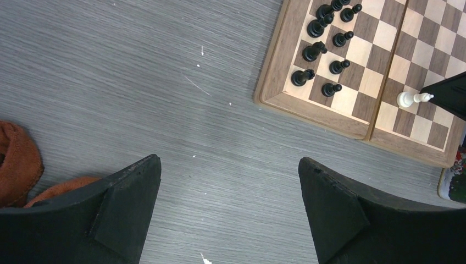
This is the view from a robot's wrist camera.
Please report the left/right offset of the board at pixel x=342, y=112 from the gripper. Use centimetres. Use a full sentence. The sideways correction needed to align the end effector with the board at pixel x=342, y=112 is 13.2cm to the right.
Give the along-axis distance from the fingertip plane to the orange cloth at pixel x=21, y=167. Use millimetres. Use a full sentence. To be level with the orange cloth at pixel x=21, y=167, the gripper must still advance 34mm.
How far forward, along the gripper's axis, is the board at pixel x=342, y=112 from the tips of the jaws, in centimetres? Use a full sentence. In the gripper's forward direction, the gap from the tips to the board at pixel x=342, y=112 measures 11.7cm.
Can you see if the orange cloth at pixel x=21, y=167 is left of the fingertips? yes
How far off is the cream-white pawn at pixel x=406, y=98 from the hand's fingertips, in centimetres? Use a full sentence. From the fingertips, the distance to the cream-white pawn at pixel x=406, y=98 comes to 26.3cm.
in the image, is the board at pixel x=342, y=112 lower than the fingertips No.
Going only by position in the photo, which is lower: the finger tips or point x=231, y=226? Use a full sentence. In the photo, point x=231, y=226 appears lower than the finger tips.
